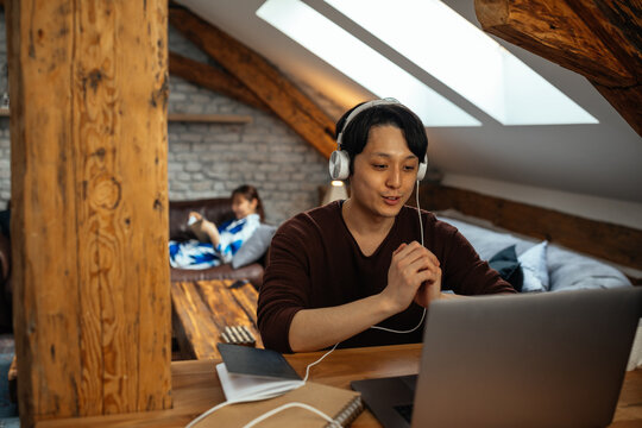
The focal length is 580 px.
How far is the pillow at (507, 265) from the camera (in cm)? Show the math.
Endpoints: (507, 246), (520, 292)
Actual size ≈ 23.0 cm
Size in the image = √((520 − 507)² + (292 − 246)²) = 48 px
Depth = focal length × actual size / size in the image = 580 × 23.0 / 48 = 277.9 cm
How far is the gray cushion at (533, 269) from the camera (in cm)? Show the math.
Endpoints: (539, 243), (540, 291)
Actual size ≈ 25.0 cm
Size in the image = √((540 − 539)² + (291 − 243)²) = 48 px
Depth = focal length × actual size / size in the image = 580 × 25.0 / 48 = 302.1 cm
